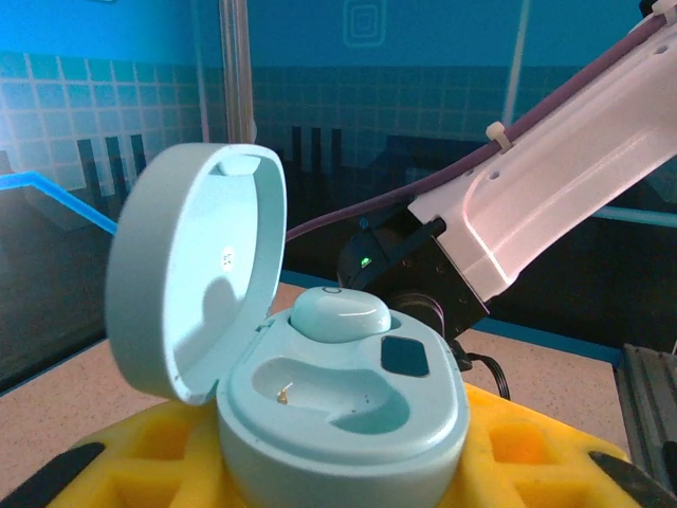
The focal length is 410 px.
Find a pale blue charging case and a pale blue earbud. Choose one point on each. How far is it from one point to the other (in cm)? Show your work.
Pale blue charging case: at (344, 413), depth ≈ 6.9 cm
Pale blue earbud: at (330, 314), depth ≈ 8.7 cm
Difference across the image ≈ 1.4 cm
Depth difference = 8.7 − 6.9 = 1.8 cm
Total distance = √(difference across the image² + depth difference²) = √(1.4² + 1.8²) = 2.3 cm
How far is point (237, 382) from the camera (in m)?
0.07
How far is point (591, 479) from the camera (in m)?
0.06
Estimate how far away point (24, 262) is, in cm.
53.8
